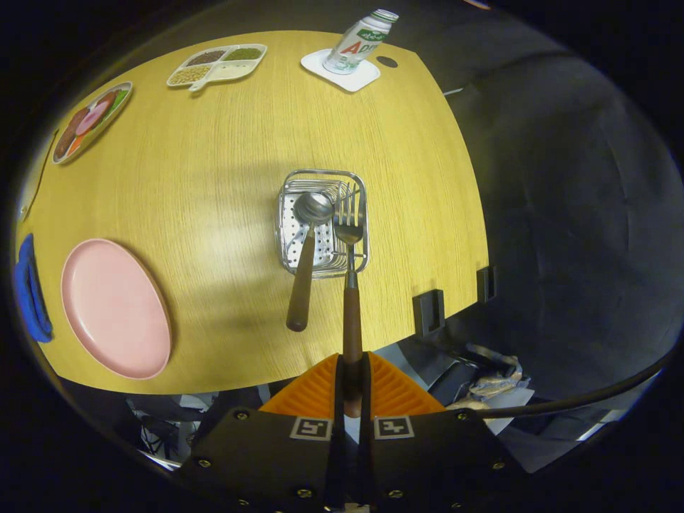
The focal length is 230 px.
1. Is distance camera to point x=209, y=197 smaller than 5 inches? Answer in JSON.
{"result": false}
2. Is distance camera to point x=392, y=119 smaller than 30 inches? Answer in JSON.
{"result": true}
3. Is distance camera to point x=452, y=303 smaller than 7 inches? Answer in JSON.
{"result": false}
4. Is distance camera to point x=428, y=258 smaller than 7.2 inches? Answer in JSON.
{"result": false}
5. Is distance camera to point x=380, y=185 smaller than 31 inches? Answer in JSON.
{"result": true}
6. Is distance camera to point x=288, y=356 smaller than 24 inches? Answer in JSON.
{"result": true}
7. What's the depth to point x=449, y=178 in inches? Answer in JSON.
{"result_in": 15.3}
